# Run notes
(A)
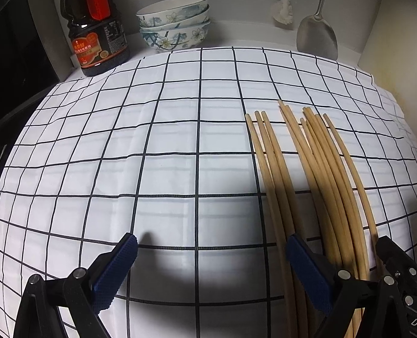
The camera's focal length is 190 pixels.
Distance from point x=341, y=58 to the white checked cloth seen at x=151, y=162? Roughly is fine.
About 499 millimeters

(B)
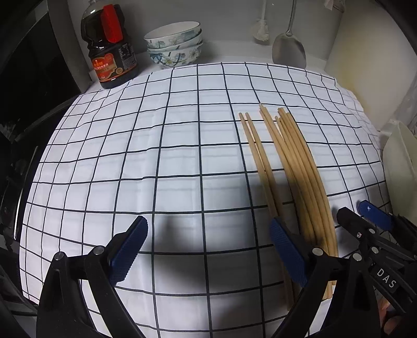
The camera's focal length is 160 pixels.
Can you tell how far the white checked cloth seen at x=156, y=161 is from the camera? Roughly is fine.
About 174 millimeters

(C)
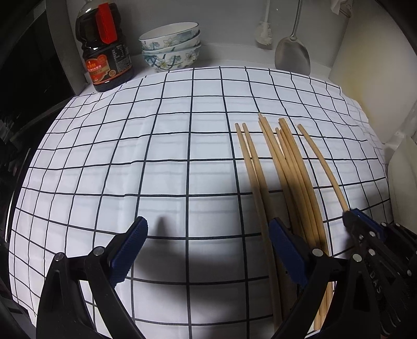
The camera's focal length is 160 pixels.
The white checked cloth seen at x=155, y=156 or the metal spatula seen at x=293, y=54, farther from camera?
The metal spatula

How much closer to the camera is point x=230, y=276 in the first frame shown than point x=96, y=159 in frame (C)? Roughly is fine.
60 millimeters

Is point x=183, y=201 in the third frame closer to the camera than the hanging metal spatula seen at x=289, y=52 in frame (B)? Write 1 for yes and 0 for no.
1

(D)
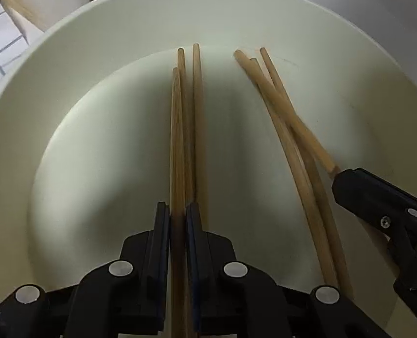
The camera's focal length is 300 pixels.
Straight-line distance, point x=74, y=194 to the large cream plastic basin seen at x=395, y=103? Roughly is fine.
About 235 millimeters

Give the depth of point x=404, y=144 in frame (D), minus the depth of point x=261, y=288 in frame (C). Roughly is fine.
101 millimeters

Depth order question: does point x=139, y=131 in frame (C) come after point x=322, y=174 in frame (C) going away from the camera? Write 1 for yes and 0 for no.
1

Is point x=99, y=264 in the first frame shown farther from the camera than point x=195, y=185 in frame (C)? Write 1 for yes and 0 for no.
0

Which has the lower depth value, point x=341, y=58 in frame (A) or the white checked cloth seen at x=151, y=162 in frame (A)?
The white checked cloth seen at x=151, y=162 in frame (A)

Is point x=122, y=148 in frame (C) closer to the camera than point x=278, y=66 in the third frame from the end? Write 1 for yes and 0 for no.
1

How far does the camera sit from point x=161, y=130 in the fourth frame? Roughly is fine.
About 176 millimeters

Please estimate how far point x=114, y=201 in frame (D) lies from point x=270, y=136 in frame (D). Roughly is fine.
About 107 millimeters

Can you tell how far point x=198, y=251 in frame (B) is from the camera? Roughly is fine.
About 128 millimeters

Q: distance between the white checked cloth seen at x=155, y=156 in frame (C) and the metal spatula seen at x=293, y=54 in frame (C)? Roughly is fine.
About 329 millimeters

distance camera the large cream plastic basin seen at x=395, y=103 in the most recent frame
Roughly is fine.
About 199 millimeters

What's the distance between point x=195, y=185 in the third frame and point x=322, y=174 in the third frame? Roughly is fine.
About 148 millimeters

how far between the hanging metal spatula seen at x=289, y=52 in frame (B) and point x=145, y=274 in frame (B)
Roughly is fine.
About 446 millimeters

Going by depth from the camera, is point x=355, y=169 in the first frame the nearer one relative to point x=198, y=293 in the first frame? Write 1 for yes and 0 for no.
0

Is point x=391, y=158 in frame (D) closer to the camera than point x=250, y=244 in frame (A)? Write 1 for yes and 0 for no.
0

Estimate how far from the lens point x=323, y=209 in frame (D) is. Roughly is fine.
About 179 millimeters

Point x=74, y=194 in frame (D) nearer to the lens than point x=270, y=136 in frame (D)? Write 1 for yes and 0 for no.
1

